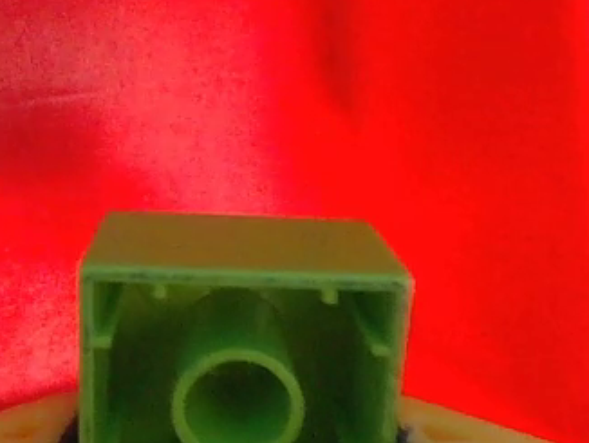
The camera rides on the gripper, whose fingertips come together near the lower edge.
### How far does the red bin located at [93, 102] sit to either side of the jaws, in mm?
29 to the left

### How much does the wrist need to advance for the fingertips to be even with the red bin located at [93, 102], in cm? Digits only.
7.1

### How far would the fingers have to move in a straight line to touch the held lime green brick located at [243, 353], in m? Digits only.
0.028

